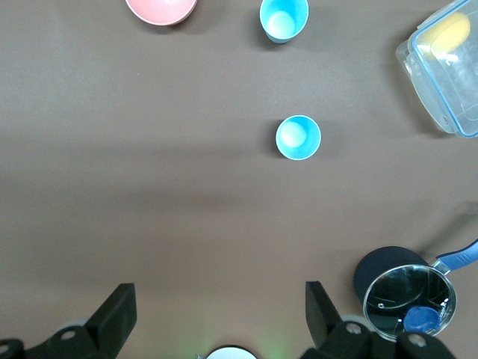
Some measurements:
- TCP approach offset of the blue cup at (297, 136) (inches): 16.0
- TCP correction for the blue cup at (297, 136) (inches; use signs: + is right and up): 4.9, 3.9
